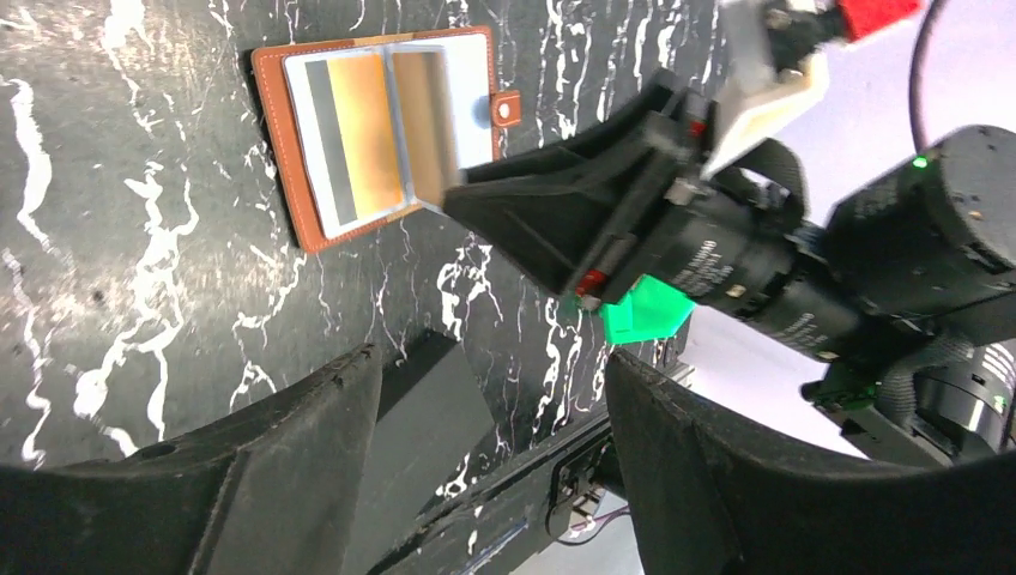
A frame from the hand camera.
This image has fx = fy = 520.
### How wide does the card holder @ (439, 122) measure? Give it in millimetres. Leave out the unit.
101

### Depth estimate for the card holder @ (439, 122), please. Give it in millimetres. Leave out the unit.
289

